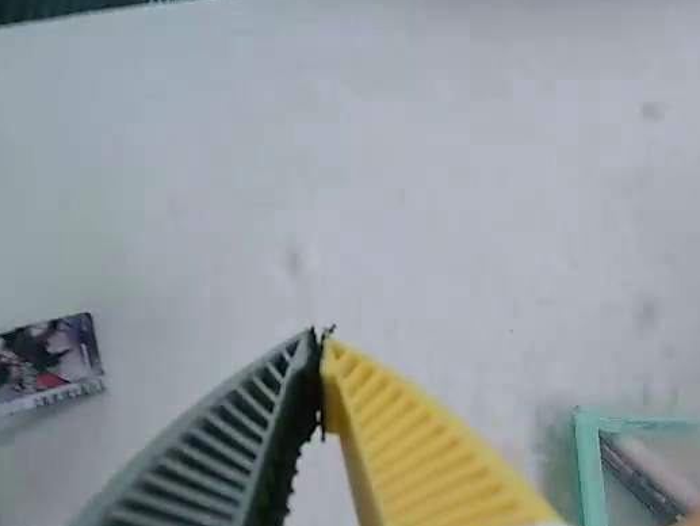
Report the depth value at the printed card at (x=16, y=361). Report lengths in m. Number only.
0.345

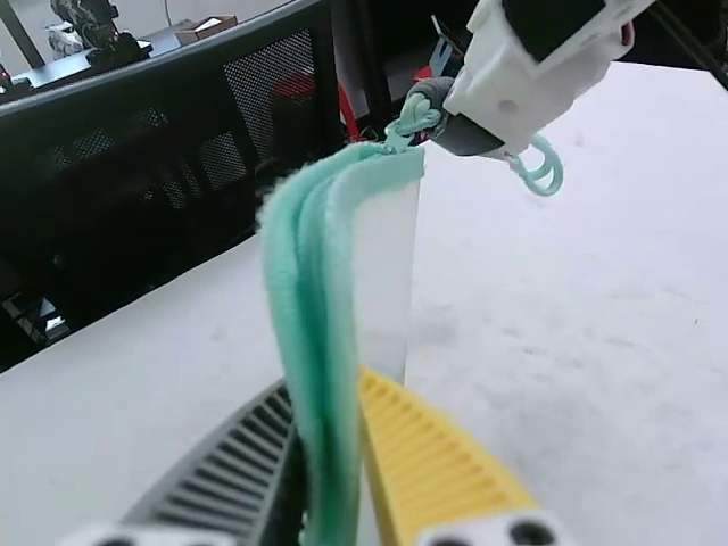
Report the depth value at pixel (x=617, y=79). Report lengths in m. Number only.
0.654

